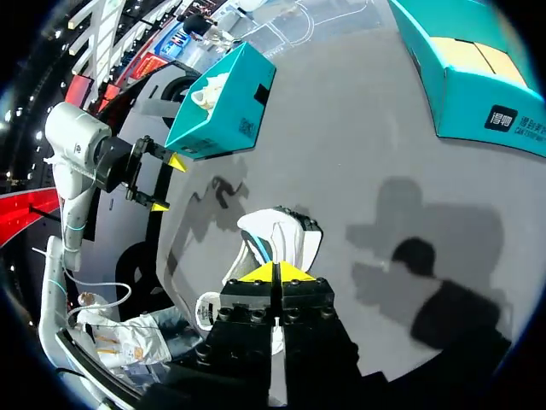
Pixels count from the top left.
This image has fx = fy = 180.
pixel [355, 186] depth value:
26.5 cm.
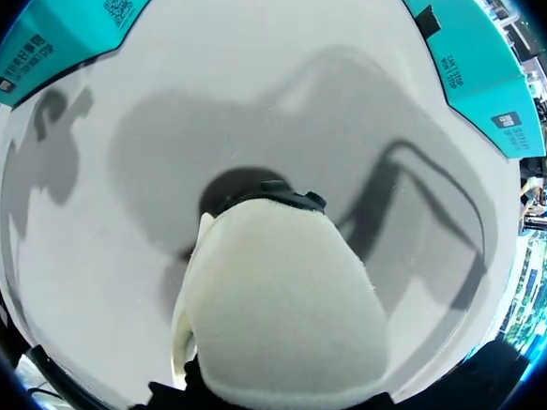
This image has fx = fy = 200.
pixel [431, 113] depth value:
15.7 cm.
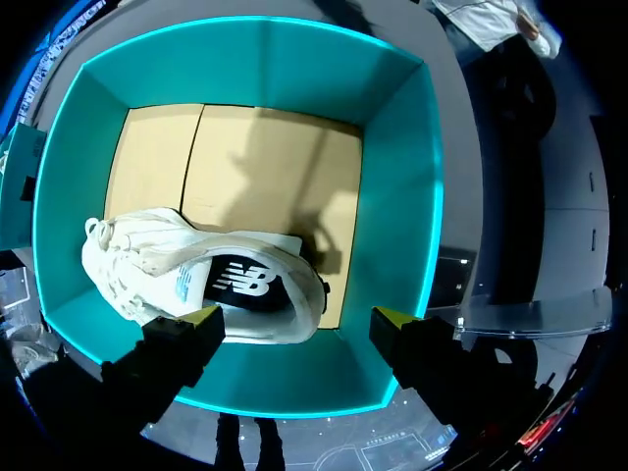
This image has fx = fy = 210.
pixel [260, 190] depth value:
22.9 cm.
